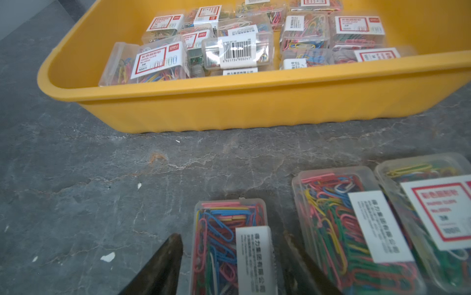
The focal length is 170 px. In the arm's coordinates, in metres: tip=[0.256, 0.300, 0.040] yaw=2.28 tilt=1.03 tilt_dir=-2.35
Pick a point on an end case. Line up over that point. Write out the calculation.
End case: at (229, 244)
Going straight down, the gripper lands at: (232, 242)
Error right in the picture ≈ -0.003 m
Error up in the picture ≈ -0.002 m
Picture right, in the arm's axes = (cos(yaw), sin(yaw)) = (cos(2.28), sin(2.28)) = (-0.651, 0.759)
Picture up, in the arm's axes = (-sin(yaw), cos(yaw)) = (-0.759, -0.651)
Move = error right * picture right + error up * picture up = -0.003 * (-0.651, 0.759) + (-0.002) * (-0.759, -0.651) = (0.003, -0.001) m
Goal = tip + move = (0.256, 0.300) + (0.003, -0.001) = (0.259, 0.299) m
Distance to move = sqrt(0.003^2 + (-0.001)^2) = 0.003 m
Lined up to begin with (within 0.02 m)? 0.003 < 0.02, so yes
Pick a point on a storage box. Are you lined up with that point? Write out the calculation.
Storage box: at (229, 112)
Going straight down, the gripper lands at: (232, 242)
Error right in the picture ≈ -0.001 m
Error up in the picture ≈ 0.084 m
Picture right, in the arm's axes = (cos(yaw), sin(yaw)) = (cos(2.28), sin(2.28)) = (-0.651, 0.759)
Picture up, in the arm's axes = (-sin(yaw), cos(yaw)) = (-0.759, -0.651)
Move = error right * picture right + error up * picture up = -0.001 * (-0.651, 0.759) + 0.084 * (-0.759, -0.651) = (-0.063, -0.055) m
Goal = tip + move = (0.256, 0.300) + (-0.063, -0.055) = (0.193, 0.245) m
Distance to move = sqrt((-0.063)^2 + (-0.055)^2) = 0.084 m
Lined up (within 0.02 m)? 0.084 >= 0.02, so no
